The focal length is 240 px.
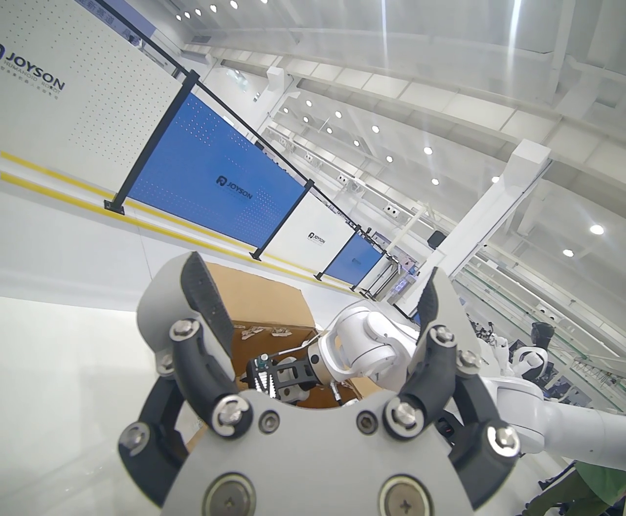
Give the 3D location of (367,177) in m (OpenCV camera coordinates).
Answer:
(1.924, -3.219, 9.288)

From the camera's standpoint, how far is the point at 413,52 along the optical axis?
625.3 cm

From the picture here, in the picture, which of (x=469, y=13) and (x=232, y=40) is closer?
(x=469, y=13)

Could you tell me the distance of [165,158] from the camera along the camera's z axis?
69.34 inches

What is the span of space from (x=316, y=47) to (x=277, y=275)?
30.067ft

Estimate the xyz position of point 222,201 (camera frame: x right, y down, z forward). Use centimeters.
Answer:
(-92.5, -55.2, 222.3)

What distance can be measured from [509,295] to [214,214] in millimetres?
9584

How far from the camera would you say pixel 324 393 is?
1.714 ft

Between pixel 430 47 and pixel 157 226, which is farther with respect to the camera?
pixel 430 47

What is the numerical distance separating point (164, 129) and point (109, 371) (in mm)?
1892

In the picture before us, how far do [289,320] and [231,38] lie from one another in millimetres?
12508

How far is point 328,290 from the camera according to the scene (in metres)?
4.017

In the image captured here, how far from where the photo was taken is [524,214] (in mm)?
7285

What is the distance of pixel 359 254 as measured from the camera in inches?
170.26

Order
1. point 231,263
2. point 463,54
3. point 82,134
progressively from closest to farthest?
point 82,134
point 231,263
point 463,54

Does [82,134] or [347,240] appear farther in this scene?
[347,240]

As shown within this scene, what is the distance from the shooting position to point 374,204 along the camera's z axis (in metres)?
9.068

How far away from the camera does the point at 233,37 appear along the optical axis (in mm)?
8714

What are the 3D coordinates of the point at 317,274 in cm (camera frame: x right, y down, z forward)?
(-1.2, 27.6, 393.3)

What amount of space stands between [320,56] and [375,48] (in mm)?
2182

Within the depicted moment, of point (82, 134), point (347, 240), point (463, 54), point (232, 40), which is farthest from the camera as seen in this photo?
point (232, 40)

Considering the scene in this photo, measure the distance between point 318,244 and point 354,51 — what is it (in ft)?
25.147

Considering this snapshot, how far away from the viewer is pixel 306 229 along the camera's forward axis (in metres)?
3.116
